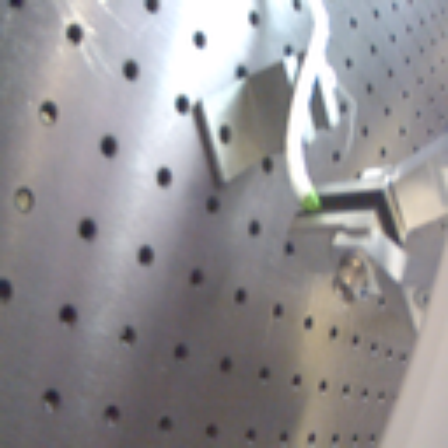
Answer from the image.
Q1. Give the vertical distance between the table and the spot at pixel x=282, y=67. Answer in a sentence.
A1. The spot at pixel x=282, y=67 is 2.6 centimeters above the table.

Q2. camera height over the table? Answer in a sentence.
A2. The camera is 13.4 centimeters above the table.

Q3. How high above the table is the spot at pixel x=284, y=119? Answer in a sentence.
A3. The spot at pixel x=284, y=119 is 1.9 centimeters above the table.

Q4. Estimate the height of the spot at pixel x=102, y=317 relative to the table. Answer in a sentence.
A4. Measured up from the table, the spot at pixel x=102, y=317 is at 0.0 centimeters.

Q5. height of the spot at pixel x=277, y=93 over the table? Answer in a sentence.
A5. The spot at pixel x=277, y=93 is 1.9 centimeters above the table.

